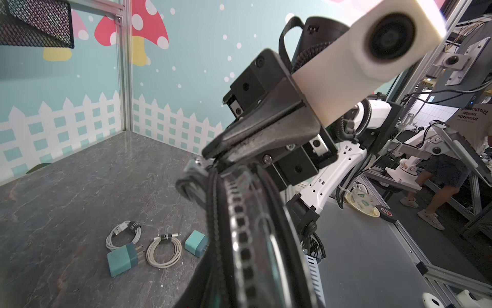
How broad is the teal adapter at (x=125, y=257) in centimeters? 4.6 centimeters
